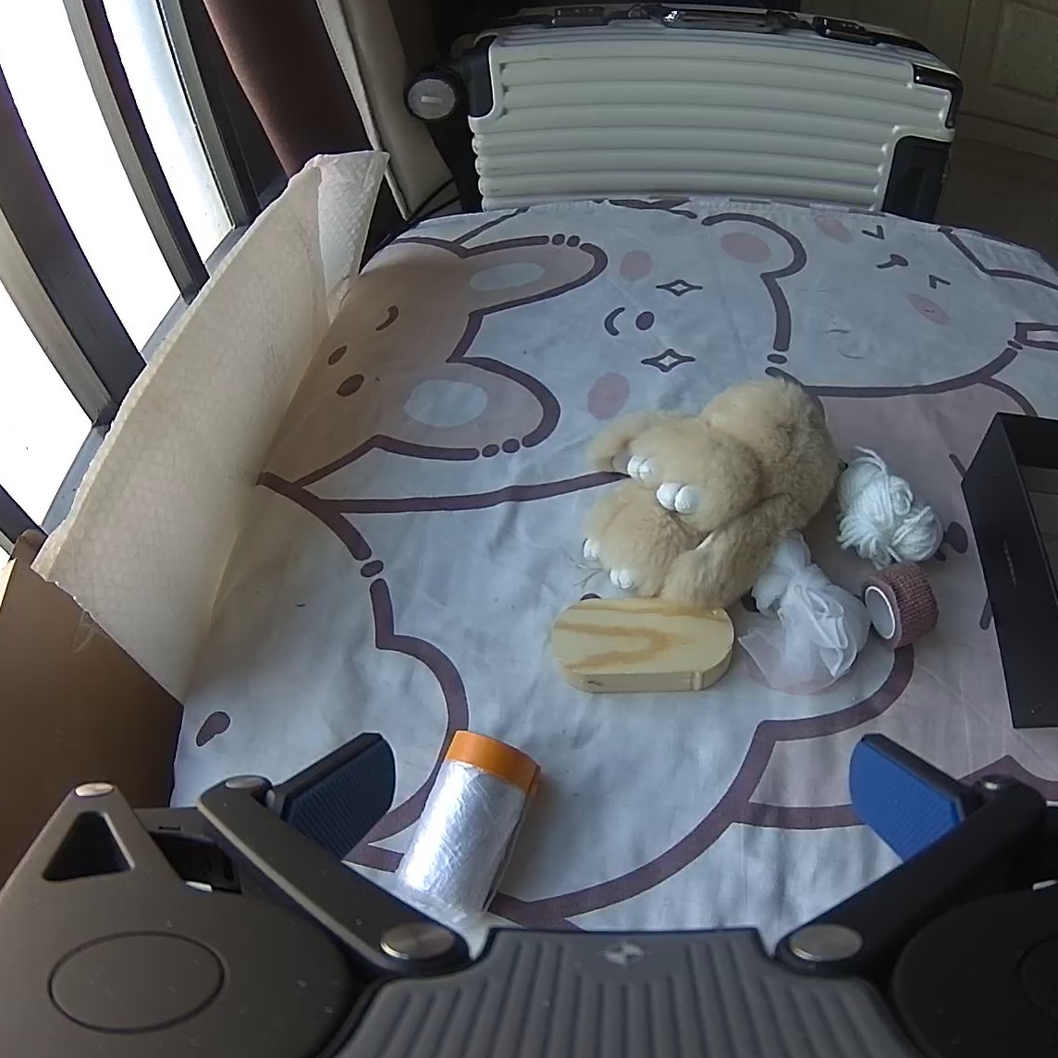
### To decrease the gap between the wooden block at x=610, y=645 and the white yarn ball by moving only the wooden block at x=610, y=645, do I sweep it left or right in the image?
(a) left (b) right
b

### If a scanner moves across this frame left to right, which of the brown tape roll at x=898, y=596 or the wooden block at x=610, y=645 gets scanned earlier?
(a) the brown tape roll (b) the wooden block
b

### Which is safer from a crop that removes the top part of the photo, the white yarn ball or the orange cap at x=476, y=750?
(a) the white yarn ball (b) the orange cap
b

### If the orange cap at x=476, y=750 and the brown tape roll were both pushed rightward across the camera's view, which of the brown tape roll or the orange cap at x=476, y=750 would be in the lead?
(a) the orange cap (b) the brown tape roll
b

